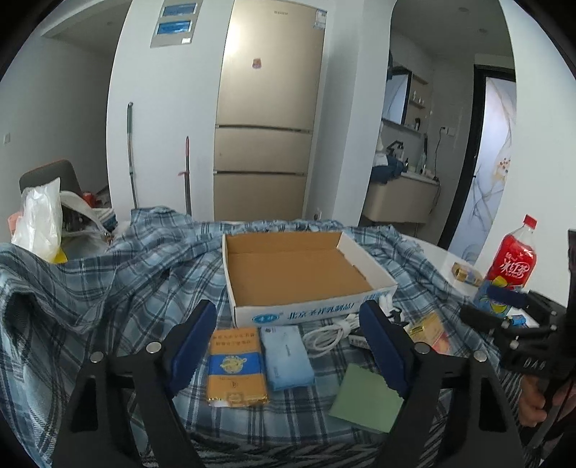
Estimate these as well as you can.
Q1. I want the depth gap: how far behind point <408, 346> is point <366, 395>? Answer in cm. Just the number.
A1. 10.8

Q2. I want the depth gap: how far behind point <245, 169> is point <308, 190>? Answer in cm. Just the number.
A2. 73.3

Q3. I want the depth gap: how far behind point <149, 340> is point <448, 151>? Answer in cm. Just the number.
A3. 136.5

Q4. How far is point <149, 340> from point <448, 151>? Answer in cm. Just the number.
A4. 240.3

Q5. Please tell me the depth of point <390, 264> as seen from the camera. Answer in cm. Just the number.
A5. 42.2

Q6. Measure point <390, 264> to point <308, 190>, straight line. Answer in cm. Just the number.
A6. 151.3

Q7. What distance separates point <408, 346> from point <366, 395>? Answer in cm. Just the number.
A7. 16.3

